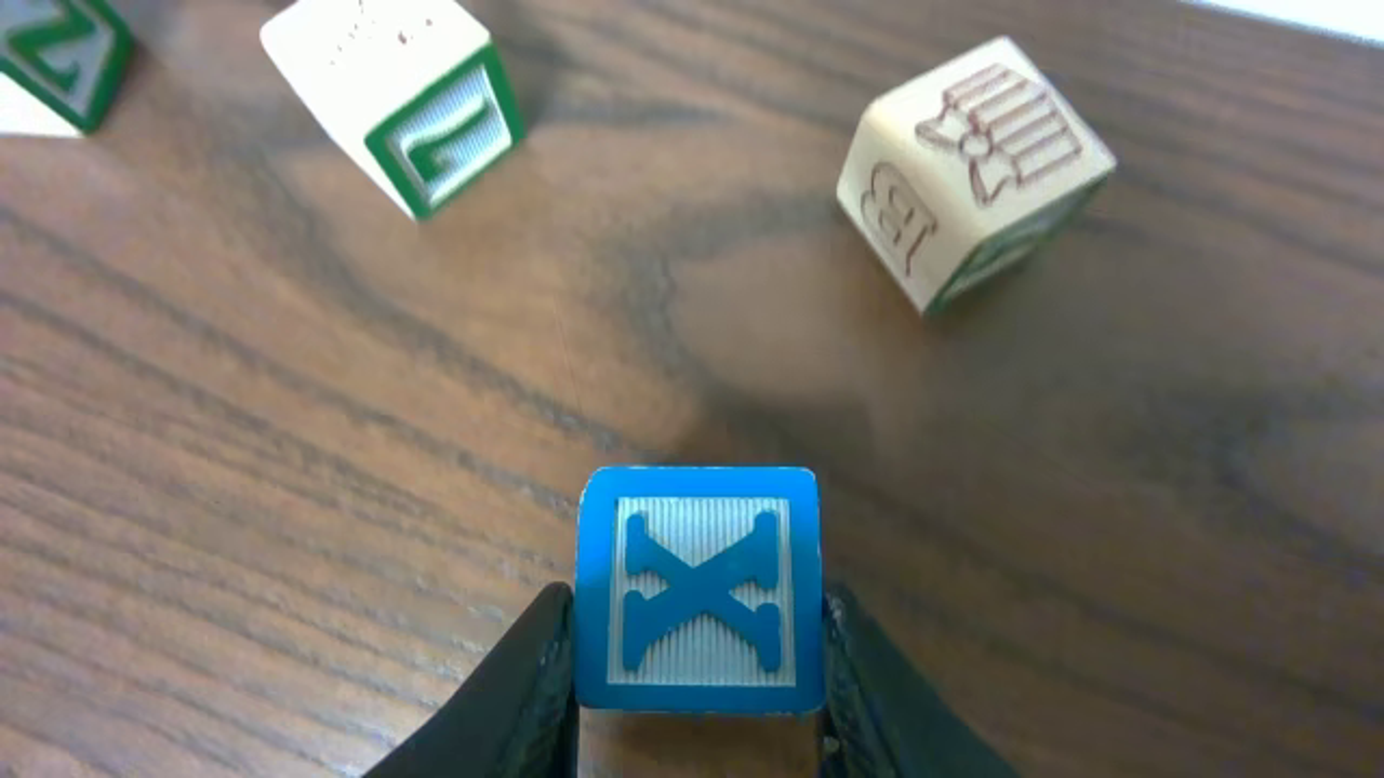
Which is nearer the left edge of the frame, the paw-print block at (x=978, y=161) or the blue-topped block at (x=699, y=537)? The blue-topped block.
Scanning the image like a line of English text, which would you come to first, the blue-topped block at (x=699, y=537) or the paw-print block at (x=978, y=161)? The blue-topped block.
